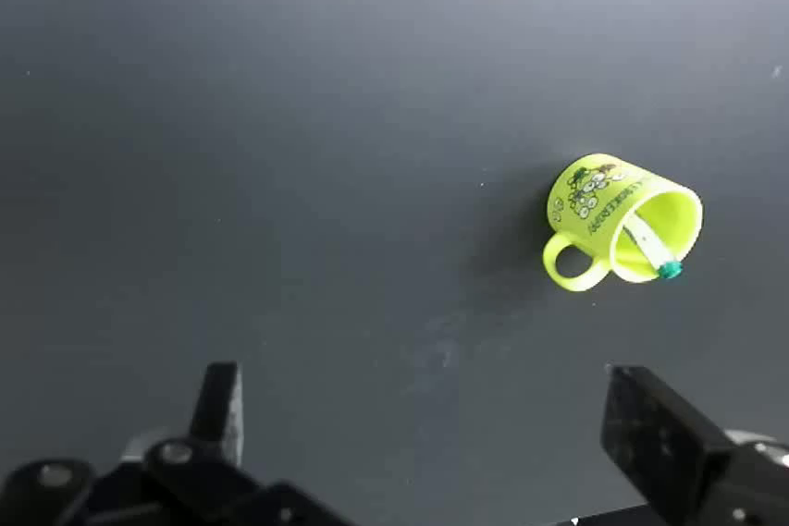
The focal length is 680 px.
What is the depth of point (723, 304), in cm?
78.3
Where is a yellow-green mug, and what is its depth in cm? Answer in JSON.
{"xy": [606, 190], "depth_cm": 57.8}
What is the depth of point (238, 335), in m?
0.616
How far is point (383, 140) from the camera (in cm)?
56.2
